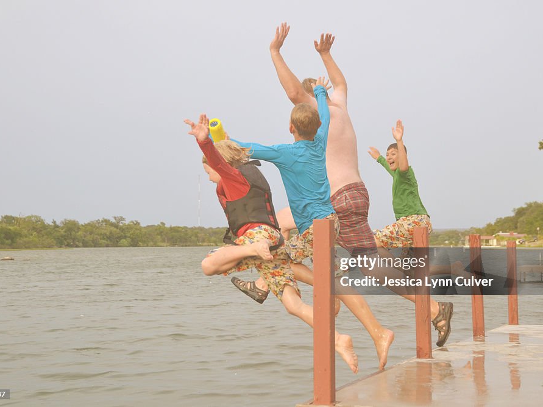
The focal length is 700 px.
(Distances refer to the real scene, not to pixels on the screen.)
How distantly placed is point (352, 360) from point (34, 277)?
49881mm

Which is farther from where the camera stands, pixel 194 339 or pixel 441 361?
pixel 194 339

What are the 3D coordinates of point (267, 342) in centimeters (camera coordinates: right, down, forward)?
(-8, 300, 1498)

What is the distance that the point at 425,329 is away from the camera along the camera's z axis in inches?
266

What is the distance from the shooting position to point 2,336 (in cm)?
1825

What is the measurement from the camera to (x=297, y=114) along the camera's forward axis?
5188 millimetres

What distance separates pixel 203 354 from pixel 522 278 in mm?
29199

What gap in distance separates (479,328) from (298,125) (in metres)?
4.76

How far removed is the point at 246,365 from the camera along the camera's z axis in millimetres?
11859

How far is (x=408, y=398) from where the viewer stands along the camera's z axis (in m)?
5.01

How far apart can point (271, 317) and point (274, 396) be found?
41.2ft

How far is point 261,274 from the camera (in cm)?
530

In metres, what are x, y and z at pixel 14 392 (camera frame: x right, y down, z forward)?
(-3.91, 2.88, 10.59)

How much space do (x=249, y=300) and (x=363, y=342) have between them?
57.6 feet

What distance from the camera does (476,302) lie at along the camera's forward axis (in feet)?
29.5

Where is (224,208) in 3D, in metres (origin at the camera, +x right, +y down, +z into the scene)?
(-0.35, 0.03, 5.25)

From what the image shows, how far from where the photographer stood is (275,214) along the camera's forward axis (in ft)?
17.2

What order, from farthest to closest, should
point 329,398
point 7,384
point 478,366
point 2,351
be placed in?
point 2,351
point 7,384
point 478,366
point 329,398

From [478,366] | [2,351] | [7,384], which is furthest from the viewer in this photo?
[2,351]

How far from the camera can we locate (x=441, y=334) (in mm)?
6660

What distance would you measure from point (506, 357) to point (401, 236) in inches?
61.9

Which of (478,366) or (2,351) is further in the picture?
(2,351)
